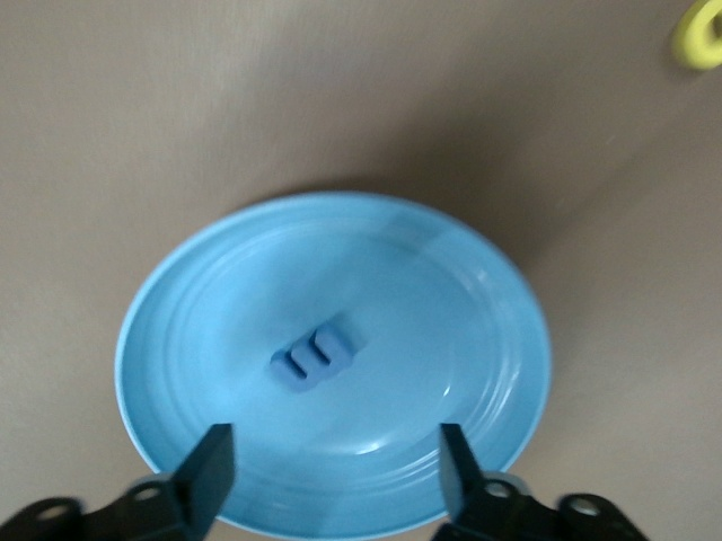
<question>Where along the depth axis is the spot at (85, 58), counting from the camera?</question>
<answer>about 15.9 centimeters</answer>
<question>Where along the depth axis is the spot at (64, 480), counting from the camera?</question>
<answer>about 24.4 centimeters</answer>
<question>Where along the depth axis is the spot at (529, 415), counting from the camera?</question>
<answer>about 21.4 centimeters</answer>
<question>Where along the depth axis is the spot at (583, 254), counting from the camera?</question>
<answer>about 20.4 centimeters</answer>
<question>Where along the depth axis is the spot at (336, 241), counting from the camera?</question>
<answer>about 18.5 centimeters</answer>
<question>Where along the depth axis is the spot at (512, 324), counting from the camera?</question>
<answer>about 20.1 centimeters</answer>
